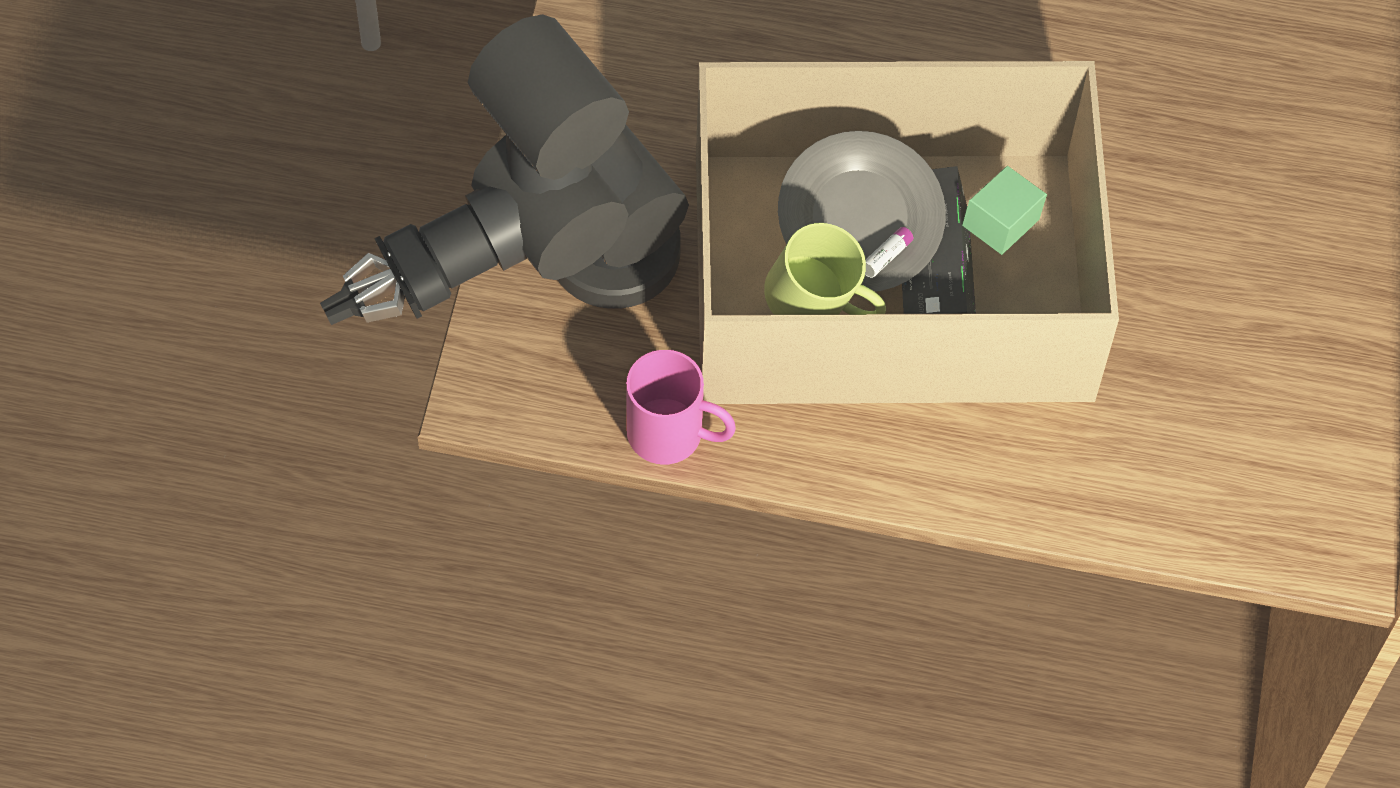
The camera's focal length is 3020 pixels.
Straight-line distance, the block located at <1004, 209> to the battery located at <888, 251>: 0.12 metres.
Seen from the camera, the plate located at <867, 198> lies at a depth of 3.05 metres.
The Euclidean distance from the plate located at <867, 198> to the mug located at <819, 274> measures 0.10 metres.
In the depth comparison of pixel <377, 605> and the battery located at <888, 251>, the closer one is the battery located at <888, 251>.
In camera coordinates, the mug located at <819, 274> has a depth of 3.00 metres.
Pixel <377, 605> and pixel <949, 290> are 1.18 metres apart.
